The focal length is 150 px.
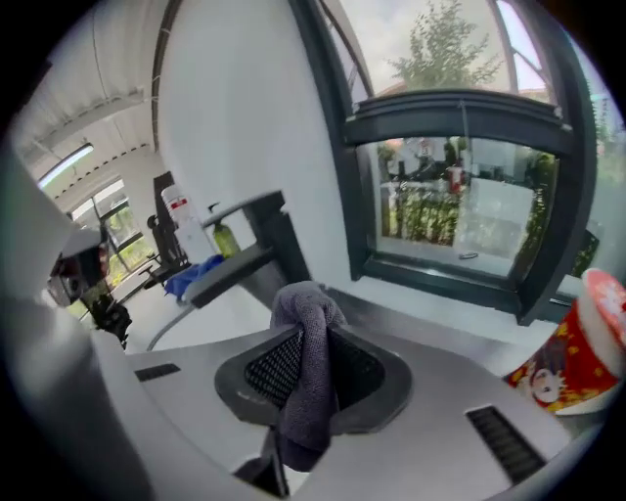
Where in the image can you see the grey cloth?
(303, 391)

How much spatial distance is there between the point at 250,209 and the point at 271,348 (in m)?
0.13

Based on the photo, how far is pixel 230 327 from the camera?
0.784 ft

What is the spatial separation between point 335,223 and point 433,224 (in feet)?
1.37

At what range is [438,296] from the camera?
1.649 ft

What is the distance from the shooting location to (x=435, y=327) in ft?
0.49

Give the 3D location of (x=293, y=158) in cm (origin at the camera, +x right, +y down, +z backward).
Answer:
(-5.9, -24.8, -34.9)

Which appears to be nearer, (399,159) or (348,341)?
(348,341)

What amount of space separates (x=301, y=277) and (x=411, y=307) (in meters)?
0.53

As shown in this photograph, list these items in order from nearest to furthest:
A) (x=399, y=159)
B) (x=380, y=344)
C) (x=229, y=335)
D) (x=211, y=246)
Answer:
(x=380, y=344) → (x=229, y=335) → (x=399, y=159) → (x=211, y=246)

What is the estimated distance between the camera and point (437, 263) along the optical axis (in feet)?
1.90

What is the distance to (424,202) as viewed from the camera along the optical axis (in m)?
0.49

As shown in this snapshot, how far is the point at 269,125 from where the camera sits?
286 millimetres

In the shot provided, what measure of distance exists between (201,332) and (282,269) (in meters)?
0.24

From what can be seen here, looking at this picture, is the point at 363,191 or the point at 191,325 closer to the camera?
the point at 191,325

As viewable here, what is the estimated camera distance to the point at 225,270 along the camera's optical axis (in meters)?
0.15

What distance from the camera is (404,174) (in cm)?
47.5

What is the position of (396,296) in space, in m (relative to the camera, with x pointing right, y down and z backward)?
(0.344, 0.189, -0.576)
